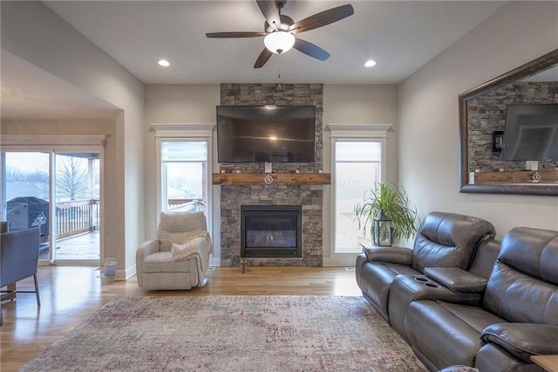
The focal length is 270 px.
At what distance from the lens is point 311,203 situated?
181 inches

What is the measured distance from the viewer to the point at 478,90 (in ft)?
9.07

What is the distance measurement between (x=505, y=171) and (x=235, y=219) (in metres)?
3.57

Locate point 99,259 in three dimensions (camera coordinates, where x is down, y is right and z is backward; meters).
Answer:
(1.25, -3.05, -4.59)

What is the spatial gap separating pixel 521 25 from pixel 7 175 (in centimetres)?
720

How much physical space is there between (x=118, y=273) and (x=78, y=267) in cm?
112

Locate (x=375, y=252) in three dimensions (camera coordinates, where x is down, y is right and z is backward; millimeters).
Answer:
(768, 1110, -3109)

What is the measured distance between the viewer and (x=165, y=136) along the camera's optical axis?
4.55 meters

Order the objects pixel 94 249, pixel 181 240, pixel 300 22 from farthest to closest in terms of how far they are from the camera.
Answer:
pixel 94 249, pixel 181 240, pixel 300 22

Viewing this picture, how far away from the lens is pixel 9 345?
7.72 feet

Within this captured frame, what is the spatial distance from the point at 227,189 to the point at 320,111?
2.06m

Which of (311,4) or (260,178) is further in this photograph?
(260,178)

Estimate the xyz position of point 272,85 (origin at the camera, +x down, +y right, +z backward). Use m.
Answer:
(-1.69, -0.11, -4.52)

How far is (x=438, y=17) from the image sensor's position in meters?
2.71

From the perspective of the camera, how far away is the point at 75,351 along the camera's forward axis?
224cm

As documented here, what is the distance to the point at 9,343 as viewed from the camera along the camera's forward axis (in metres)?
2.38

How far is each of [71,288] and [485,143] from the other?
5220 mm

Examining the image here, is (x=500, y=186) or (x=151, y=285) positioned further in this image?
(x=151, y=285)

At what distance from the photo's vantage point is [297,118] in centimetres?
431

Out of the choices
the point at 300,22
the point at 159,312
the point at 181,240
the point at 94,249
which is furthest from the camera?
the point at 94,249

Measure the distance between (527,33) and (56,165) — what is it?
254 inches

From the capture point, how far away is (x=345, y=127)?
14.9ft

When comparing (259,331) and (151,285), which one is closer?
(259,331)
